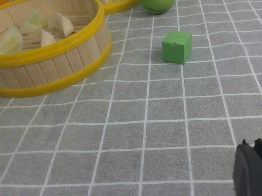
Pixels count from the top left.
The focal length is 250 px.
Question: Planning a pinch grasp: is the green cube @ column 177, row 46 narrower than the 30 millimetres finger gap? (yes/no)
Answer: No

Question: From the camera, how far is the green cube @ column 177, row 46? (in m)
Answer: 0.358 metres

